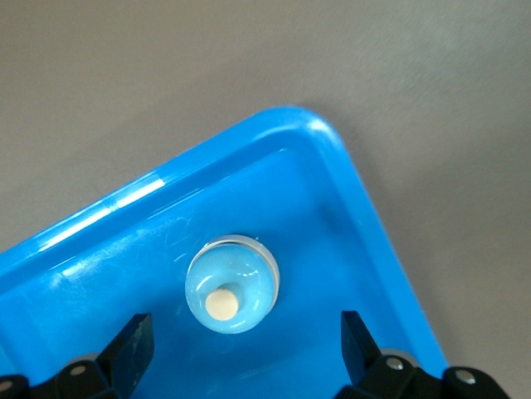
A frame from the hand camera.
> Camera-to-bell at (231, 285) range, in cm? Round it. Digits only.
19
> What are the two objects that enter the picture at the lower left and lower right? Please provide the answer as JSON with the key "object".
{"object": "gripper fingers"}
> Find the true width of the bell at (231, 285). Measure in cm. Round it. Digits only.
6
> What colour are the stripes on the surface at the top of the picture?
There are no stripes; it is plain grey.
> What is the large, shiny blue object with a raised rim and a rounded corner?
A plastic tray
